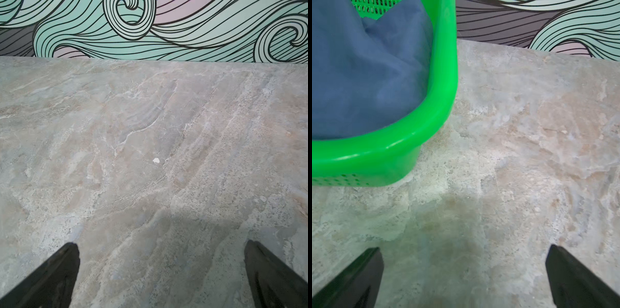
Please state the horizontal and vertical adjustment that aligns the gripper's axis with the basket at 353,156.
a. 49 mm left, then 54 mm up
b. 49 mm right, then 54 mm up
c. 49 mm left, then 54 mm down
d. 49 mm right, then 54 mm down
a
I'm the arm. In my wrist camera, how far is the t-shirt at 327,80 above or below where I'm pointing?
a. 74 mm down
b. 74 mm up
b
How far in front of the tool tip does the basket at 353,156 sit along the gripper's axis, ignoring sideways offset? [millimeters]
6 mm
How far away along the pointing direction is the t-shirt at 327,80 from the gripper fingertips?
a. 26 mm
b. 110 mm
c. 54 mm
b
For the t-shirt at 327,80, what's the left/right correction for the gripper?
a. 127 mm left
b. 127 mm right
a
